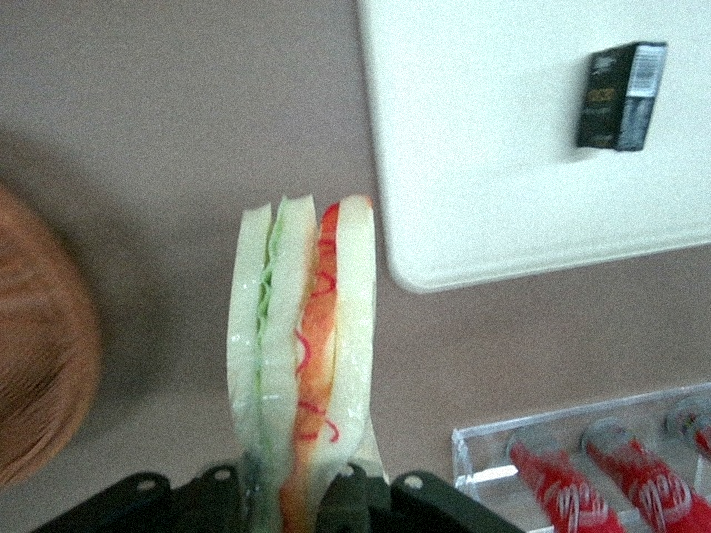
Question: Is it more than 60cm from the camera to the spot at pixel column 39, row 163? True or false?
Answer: false

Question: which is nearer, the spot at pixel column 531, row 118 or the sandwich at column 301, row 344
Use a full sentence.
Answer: The nearer to the camera, of the spot at pixel column 531, row 118 and the sandwich at column 301, row 344, is the sandwich at column 301, row 344.

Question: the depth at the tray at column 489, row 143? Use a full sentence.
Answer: The camera's distance to the tray at column 489, row 143 comes out to 35.6cm.

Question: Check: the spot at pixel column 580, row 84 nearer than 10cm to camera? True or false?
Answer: false

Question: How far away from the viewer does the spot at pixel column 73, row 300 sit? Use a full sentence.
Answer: The range from the camera to the spot at pixel column 73, row 300 is 30.3cm.

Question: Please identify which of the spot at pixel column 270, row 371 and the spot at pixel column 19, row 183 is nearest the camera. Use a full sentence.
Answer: Of the spot at pixel column 270, row 371 and the spot at pixel column 19, row 183, nearest the camera position is the spot at pixel column 270, row 371.

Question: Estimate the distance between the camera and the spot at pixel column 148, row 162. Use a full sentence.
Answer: The distance between the lens and the spot at pixel column 148, row 162 is 33.2cm.

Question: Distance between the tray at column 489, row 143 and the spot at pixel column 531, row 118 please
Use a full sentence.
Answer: The tray at column 489, row 143 and the spot at pixel column 531, row 118 are 4.0cm apart.

